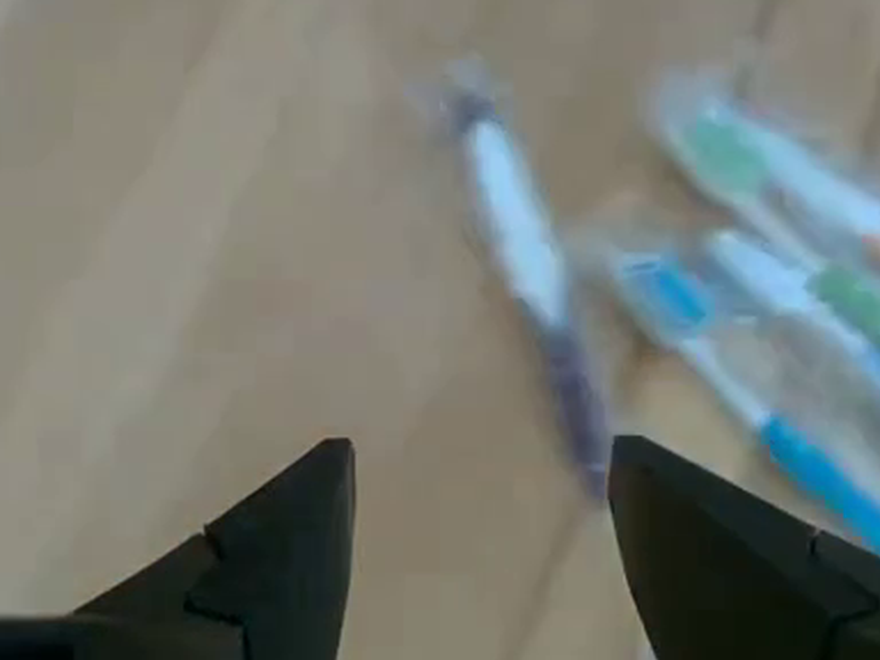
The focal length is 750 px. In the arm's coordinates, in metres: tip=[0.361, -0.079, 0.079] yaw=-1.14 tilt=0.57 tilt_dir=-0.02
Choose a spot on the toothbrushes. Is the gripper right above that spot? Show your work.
Toothbrushes: at (862, 349)
Going straight down, the gripper lands at: (362, 458)
Offset right in the picture ≈ 0.146 m
Offset up in the picture ≈ 0.031 m
Picture right, in the arm's axes = (cos(yaw), sin(yaw)) = (cos(-1.14), sin(-1.14)) = (0.418, -0.909)
Picture up, in the arm's axes = (-sin(yaw), cos(yaw)) = (0.909, 0.418)
Move = offset right × picture right + offset up × picture up = 0.146 × (0.418, -0.909) + 0.031 × (0.909, 0.418) = (0.089, -0.120) m
Goal = tip + move = (0.361, -0.079) + (0.089, -0.120) = (0.450, -0.199) m
Length of the move = √(0.089² + (-0.120)²) = 0.149 m
Lined up (within 0.02 m)? 0.149 ≥ 0.02, so no
